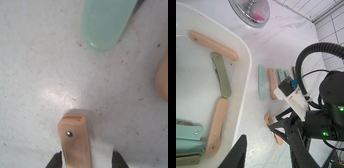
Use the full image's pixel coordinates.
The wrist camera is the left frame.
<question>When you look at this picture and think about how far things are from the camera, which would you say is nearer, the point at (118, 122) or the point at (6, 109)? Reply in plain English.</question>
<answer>Out of the point at (118, 122) and the point at (6, 109), closest to the camera is the point at (118, 122).</answer>
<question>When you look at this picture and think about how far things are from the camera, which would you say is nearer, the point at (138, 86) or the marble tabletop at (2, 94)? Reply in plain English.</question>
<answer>Out of the point at (138, 86) and the marble tabletop at (2, 94), closest to the camera is the point at (138, 86).</answer>
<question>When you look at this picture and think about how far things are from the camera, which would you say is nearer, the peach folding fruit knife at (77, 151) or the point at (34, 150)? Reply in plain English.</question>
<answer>Out of the peach folding fruit knife at (77, 151) and the point at (34, 150), closest to the camera is the peach folding fruit knife at (77, 151).</answer>
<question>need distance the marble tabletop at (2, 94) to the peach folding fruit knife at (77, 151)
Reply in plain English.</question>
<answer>The distance separating the marble tabletop at (2, 94) and the peach folding fruit knife at (77, 151) is roughly 7.4 centimeters.</answer>
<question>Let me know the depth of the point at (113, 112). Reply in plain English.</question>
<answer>The photo places the point at (113, 112) at a depth of 8.0 centimeters.</answer>
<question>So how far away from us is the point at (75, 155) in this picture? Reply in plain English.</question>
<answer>The range from the camera to the point at (75, 155) is 8.9 centimeters.</answer>
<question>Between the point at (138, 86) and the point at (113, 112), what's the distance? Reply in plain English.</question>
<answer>Measured point to point, the point at (138, 86) and the point at (113, 112) are 2.2 centimeters apart.</answer>
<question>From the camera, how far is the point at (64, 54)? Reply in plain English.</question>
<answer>The point at (64, 54) is at a depth of 7.7 centimeters.</answer>
